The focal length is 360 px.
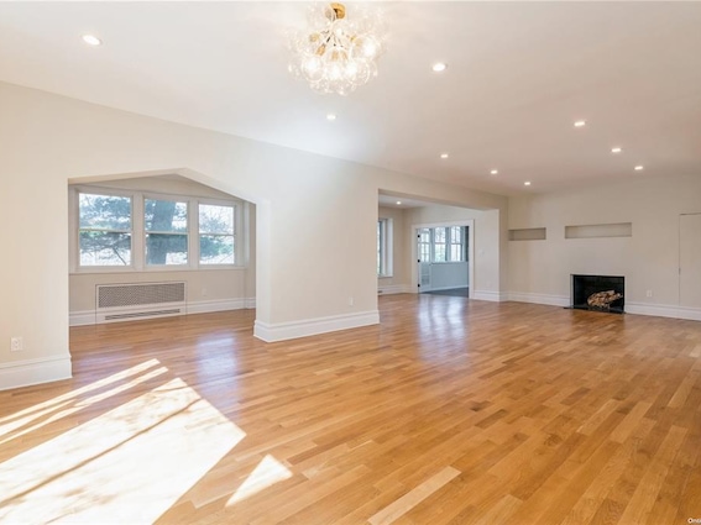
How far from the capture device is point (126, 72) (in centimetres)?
283

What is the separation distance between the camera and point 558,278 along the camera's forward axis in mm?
8357

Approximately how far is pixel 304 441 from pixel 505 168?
5615mm

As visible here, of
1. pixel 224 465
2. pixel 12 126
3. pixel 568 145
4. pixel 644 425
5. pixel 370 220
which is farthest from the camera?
pixel 370 220

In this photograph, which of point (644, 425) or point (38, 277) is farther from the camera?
point (38, 277)

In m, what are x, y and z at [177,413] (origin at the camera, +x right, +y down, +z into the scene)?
(-1.28, 1.12, 2.60)

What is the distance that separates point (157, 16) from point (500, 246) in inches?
332

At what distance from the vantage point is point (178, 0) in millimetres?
2021

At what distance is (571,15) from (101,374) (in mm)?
4710

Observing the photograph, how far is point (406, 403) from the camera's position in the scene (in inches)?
112

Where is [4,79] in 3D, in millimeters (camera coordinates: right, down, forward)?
(-2932, -1549, 2917)

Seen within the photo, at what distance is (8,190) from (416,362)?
414 cm

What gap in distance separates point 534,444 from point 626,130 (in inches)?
156

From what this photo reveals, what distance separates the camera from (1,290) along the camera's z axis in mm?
2956

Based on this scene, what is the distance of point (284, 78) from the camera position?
2947mm

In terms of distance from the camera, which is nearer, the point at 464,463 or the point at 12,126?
the point at 464,463

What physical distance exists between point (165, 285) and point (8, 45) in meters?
4.75

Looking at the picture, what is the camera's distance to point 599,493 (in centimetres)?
180

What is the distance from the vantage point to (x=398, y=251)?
431 inches

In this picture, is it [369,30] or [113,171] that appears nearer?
[369,30]

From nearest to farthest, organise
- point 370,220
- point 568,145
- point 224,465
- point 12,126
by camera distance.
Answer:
point 224,465
point 12,126
point 568,145
point 370,220

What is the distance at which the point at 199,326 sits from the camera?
5694 millimetres

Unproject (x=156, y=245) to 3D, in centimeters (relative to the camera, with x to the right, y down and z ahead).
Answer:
(-368, -33, 664)
